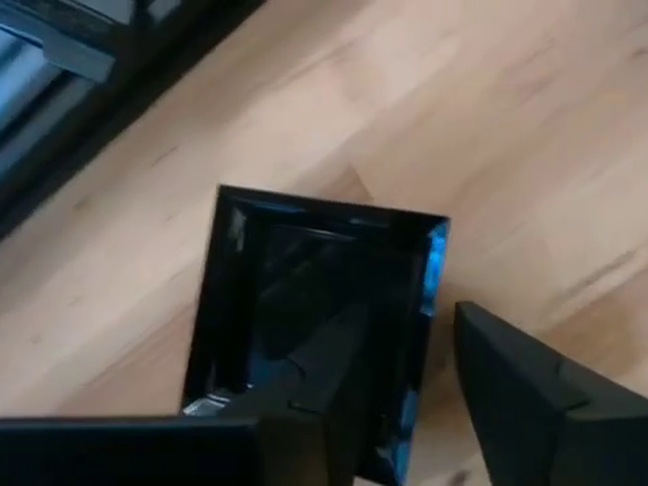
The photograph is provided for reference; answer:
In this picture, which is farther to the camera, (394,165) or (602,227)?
(394,165)

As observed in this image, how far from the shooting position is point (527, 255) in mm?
103

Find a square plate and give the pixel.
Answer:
(313, 324)

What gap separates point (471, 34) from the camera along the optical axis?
11.2cm

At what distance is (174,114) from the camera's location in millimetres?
150

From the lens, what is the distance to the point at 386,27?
0.401 feet

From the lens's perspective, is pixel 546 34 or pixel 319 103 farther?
pixel 319 103

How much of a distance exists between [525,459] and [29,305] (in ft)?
0.572

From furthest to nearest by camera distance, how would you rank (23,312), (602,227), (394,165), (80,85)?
(23,312) → (80,85) → (394,165) → (602,227)

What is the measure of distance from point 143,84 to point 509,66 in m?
0.114

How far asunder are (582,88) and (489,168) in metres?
0.029

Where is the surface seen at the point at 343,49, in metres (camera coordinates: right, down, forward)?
(0.006, -0.056, 0.127)

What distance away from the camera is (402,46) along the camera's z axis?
12.0cm

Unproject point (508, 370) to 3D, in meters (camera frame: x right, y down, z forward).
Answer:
(0.030, 0.021, 0.069)

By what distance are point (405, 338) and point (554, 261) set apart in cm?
4.1

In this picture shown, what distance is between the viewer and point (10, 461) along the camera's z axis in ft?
0.127

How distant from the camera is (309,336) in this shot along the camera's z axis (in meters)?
0.117

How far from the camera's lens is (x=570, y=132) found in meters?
0.101
